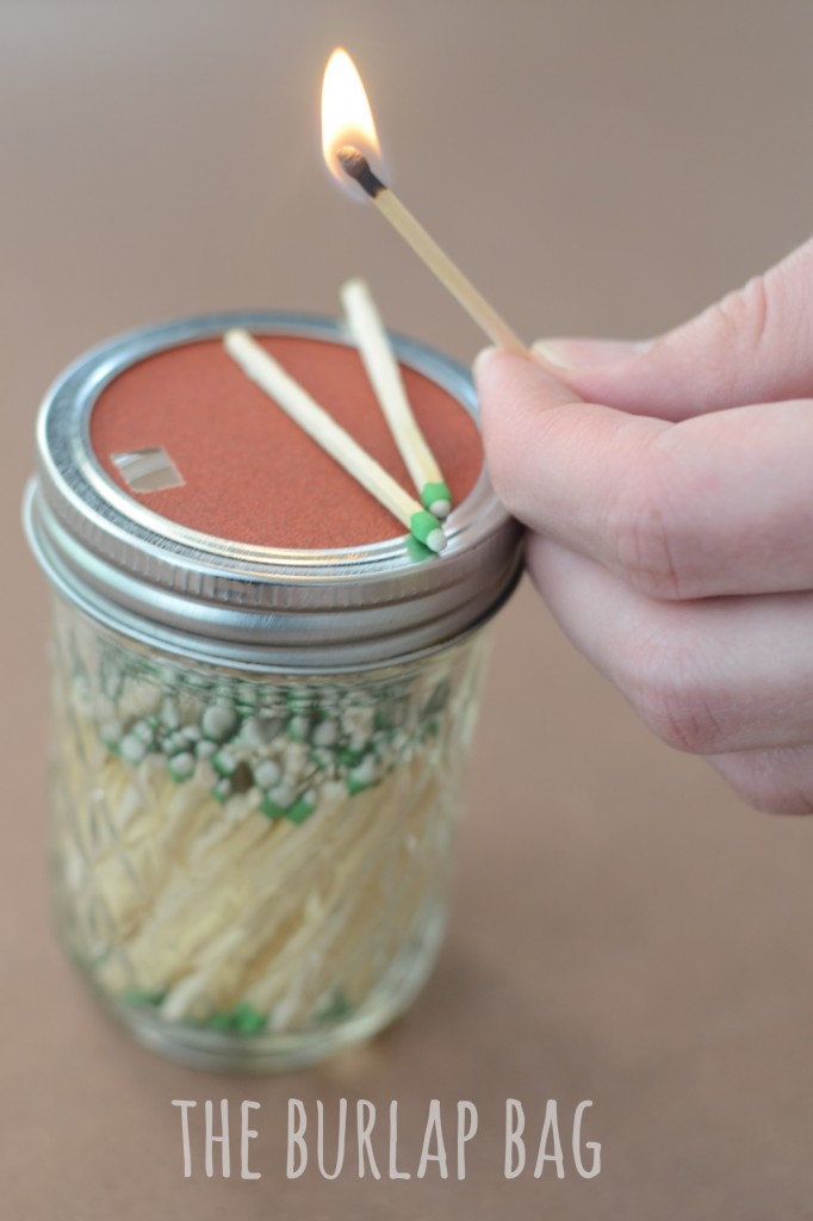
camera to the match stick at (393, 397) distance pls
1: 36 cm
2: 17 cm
1
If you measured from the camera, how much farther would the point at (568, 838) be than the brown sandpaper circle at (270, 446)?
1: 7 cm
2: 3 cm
1
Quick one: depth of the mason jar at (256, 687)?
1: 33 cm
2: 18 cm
1
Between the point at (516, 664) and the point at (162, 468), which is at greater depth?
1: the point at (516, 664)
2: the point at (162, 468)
1
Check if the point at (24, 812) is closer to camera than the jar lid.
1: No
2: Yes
1
